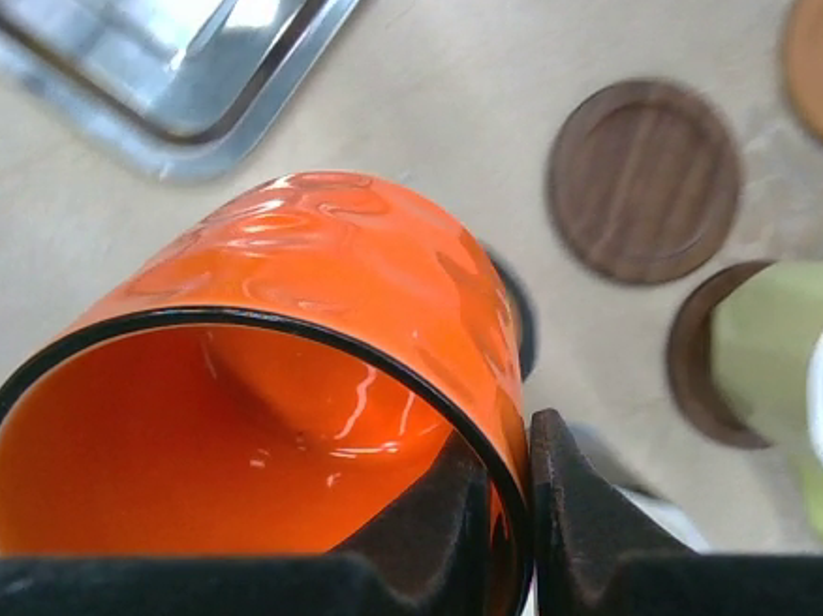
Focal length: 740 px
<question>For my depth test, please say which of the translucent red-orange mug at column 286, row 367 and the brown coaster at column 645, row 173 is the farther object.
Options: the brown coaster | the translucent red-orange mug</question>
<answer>the brown coaster</answer>
